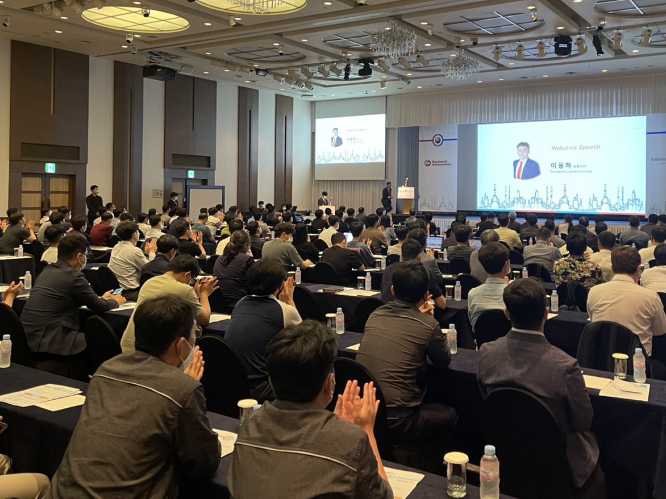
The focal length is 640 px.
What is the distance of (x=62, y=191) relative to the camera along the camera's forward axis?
52.2 ft

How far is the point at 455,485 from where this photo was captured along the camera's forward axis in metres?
2.00

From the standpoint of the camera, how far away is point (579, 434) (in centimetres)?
260

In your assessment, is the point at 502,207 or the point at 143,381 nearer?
the point at 143,381

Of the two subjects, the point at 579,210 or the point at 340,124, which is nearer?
the point at 579,210

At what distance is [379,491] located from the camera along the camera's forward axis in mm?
1679

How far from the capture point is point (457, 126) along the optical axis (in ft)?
63.6

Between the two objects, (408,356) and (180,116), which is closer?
(408,356)

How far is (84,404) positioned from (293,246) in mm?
5372

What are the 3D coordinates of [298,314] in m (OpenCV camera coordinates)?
(-0.19, 0.37, 3.66)

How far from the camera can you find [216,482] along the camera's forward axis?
2070 mm

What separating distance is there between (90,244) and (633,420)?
8.50m

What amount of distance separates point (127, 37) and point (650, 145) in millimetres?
12716

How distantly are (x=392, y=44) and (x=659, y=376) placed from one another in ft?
27.7

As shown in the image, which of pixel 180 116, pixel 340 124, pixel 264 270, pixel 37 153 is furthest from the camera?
pixel 340 124

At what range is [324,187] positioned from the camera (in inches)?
867

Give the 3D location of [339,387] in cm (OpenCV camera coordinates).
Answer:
(3, 64, 300)

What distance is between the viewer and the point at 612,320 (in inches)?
156

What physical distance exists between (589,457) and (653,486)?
0.51 m

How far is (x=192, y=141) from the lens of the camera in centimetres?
1838

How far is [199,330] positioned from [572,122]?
15.4 metres

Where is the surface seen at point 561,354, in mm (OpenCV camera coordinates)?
(931, 429, 2577)

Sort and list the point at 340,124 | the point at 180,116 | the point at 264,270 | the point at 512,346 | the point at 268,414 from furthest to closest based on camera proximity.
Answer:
the point at 340,124, the point at 180,116, the point at 264,270, the point at 512,346, the point at 268,414
